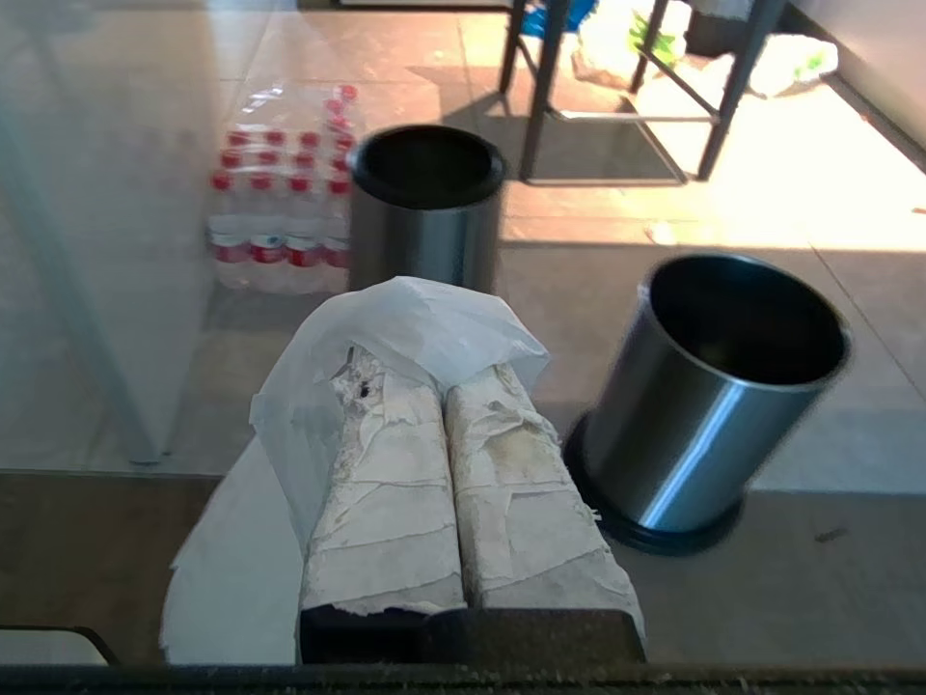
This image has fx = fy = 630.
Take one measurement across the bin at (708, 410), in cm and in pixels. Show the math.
Real size ≈ 18.7 cm
Endpoints: (621, 349), (770, 453)
Apparent size = √((770 - 621)² + (453 - 349)²) = 182 px
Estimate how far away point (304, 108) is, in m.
1.16
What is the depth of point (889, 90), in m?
1.60
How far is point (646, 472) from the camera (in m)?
0.73
